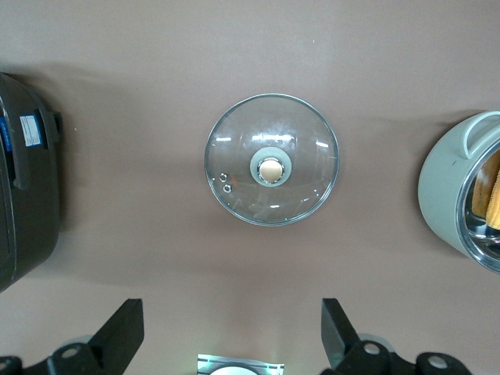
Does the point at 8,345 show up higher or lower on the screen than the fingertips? lower
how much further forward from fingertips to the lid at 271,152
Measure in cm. roughly 35.5 centimetres
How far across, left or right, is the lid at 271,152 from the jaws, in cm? right: 4.2 centimetres
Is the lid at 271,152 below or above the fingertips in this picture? above
